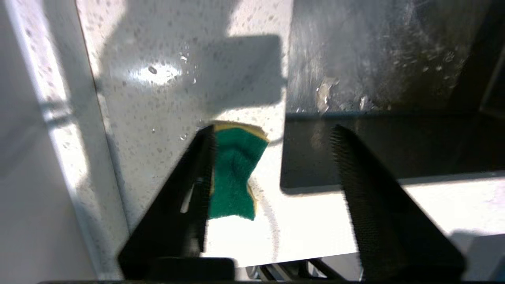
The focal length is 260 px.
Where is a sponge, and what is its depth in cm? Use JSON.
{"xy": [241, 138], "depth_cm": 22.2}
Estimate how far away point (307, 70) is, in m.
0.441
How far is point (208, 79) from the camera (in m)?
0.204
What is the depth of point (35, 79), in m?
0.153
